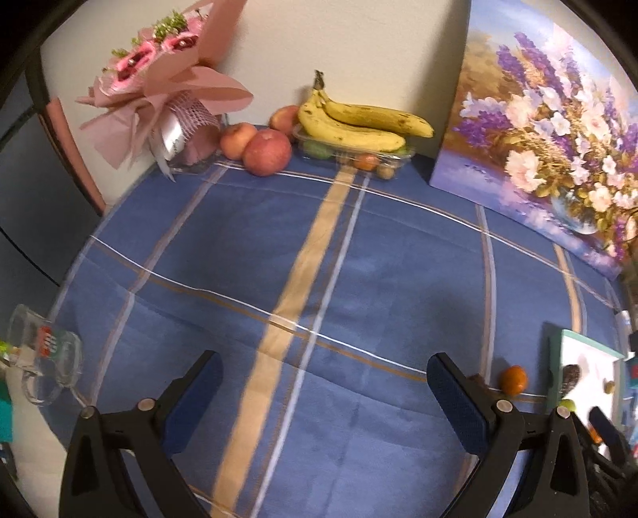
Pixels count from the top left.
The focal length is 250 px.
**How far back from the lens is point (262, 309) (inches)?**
9.6 inches

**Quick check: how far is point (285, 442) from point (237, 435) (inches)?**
1.8 inches

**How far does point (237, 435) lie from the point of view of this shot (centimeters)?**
18.4 centimeters

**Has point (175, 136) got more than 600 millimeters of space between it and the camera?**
no

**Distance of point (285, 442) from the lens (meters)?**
0.184 meters

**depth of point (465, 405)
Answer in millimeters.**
69 millimeters

